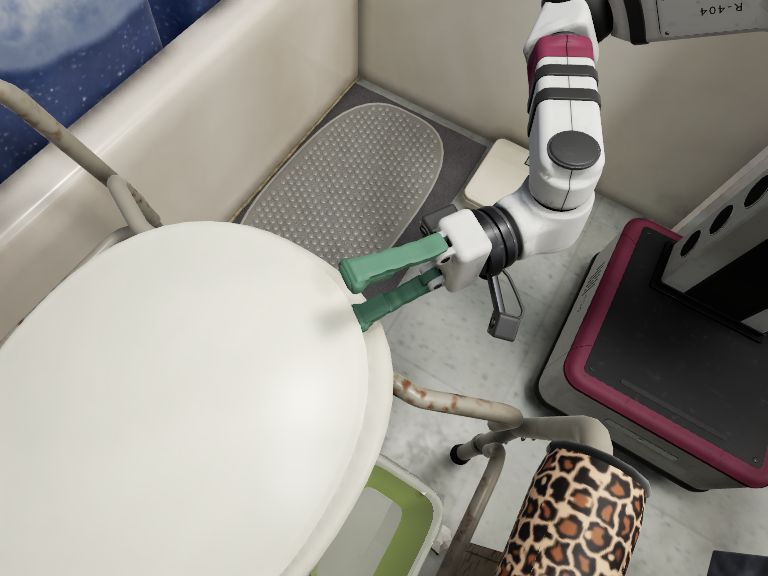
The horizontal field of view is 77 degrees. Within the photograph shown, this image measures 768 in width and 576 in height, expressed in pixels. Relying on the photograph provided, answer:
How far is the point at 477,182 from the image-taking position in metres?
1.264

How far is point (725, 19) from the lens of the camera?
43.2 cm

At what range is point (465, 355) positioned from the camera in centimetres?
111.1

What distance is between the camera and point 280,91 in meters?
1.139

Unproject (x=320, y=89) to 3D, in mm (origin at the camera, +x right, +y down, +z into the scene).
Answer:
(-172, -539, 1300)

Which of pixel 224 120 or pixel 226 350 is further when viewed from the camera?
pixel 224 120

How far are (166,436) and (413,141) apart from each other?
1105 millimetres

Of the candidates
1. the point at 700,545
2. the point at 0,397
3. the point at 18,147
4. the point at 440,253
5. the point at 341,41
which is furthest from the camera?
the point at 341,41

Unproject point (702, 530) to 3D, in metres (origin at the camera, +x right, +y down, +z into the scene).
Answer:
(0.655, 0.499, 0.985)

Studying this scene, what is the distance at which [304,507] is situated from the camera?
42.1 cm

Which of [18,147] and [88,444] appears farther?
[18,147]

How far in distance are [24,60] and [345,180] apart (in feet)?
2.414

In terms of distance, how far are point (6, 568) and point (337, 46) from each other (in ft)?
4.088

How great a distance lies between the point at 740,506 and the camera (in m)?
1.009

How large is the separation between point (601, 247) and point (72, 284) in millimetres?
1178

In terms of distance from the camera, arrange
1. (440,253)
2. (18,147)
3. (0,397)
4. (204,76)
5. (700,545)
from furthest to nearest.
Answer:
(700,545), (204,76), (18,147), (0,397), (440,253)

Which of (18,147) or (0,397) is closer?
(0,397)

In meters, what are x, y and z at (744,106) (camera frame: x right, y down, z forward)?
(0.721, -0.363, 0.958)

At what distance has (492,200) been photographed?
1243mm

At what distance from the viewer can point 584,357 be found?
871 millimetres

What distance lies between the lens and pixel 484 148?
1.363 metres

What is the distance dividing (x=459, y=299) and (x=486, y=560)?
59.2cm

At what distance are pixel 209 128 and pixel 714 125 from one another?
3.481 ft
